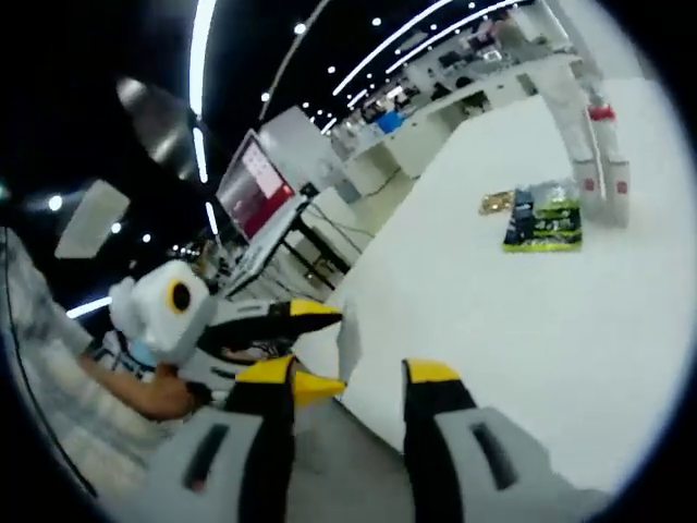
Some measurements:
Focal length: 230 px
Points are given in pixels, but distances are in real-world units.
Q1. How far would I have to move to get from the point at <257, 262> to the point at <263, 89> in a straight line? A rough figure will do.
A1. Roughly 13 feet

Q2. From the camera's point of view, which is nearer: the point at <449, 111> or the point at <235, 144>?
A2. The point at <449, 111>

Q3. i need the depth for the point at <429, 126>
A rough figure will do.
A3. Roughly 7 feet

Q4. Depth to the point at <270, 215>, please. A rough figure will do.
A4. Roughly 2 feet

